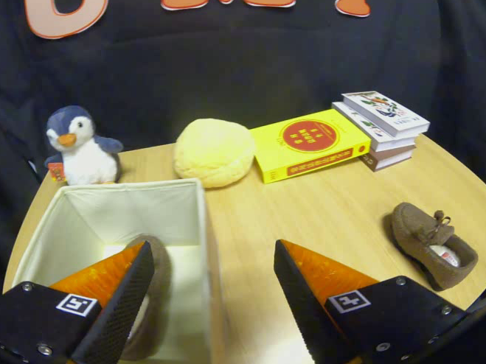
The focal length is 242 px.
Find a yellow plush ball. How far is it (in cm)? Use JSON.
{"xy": [213, 152], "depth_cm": 42.3}
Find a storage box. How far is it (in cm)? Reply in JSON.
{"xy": [119, 219], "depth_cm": 30.9}
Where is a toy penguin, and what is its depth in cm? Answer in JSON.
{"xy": [81, 147], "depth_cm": 41.8}
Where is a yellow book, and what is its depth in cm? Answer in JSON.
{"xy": [309, 145], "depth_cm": 49.6}
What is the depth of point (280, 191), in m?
0.449
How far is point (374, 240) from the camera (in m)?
0.307
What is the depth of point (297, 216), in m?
0.391
